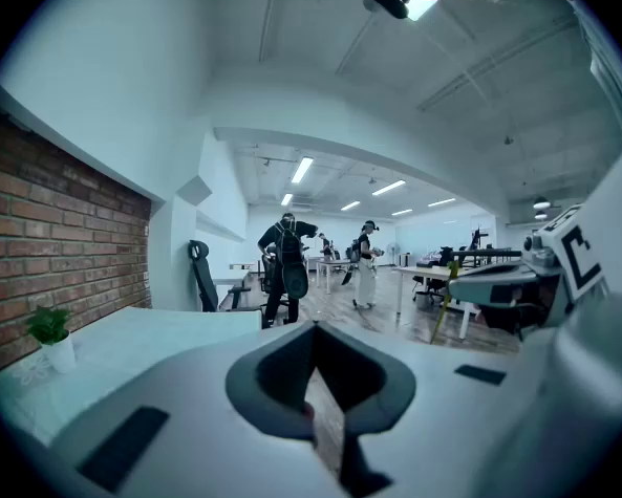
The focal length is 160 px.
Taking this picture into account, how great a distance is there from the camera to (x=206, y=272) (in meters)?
1.234

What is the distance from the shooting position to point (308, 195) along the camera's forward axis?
5.301 metres

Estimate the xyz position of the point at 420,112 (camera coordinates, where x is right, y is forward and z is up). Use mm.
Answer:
(1741, 1702, 2196)

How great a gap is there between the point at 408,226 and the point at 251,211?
5.682 metres

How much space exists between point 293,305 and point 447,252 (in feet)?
9.359

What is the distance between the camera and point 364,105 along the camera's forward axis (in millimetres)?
1432

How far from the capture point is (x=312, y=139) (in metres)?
1.329

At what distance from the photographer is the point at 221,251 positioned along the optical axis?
2796mm

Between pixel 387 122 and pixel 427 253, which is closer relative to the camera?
pixel 387 122

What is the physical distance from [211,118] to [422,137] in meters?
2.680

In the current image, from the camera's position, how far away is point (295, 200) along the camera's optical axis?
5.287 metres

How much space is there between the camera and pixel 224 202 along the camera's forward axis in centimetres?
242.1

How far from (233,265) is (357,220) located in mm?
4339

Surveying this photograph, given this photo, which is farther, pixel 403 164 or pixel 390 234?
pixel 390 234

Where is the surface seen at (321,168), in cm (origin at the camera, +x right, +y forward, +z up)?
(25.0, 362.4, 200.7)

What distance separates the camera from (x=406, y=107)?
1.619m

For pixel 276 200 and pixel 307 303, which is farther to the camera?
pixel 276 200
